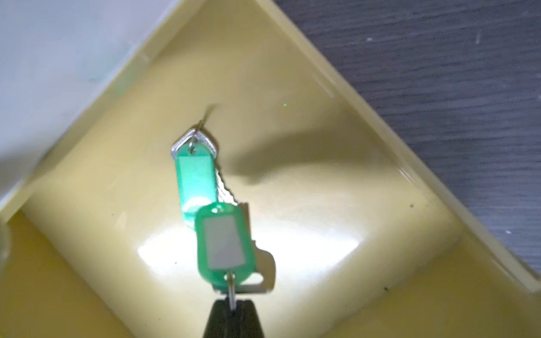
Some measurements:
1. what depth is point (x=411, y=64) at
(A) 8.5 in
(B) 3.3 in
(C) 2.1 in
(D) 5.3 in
(D) 5.3 in
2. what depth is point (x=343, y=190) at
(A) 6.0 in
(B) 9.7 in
(A) 6.0 in
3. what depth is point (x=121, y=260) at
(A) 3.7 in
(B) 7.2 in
(B) 7.2 in
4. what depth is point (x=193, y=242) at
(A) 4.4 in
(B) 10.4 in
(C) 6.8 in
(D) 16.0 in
(C) 6.8 in
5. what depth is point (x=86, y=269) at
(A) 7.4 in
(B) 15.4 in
(A) 7.4 in
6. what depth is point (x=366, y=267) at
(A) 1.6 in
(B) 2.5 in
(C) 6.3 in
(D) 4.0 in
(C) 6.3 in
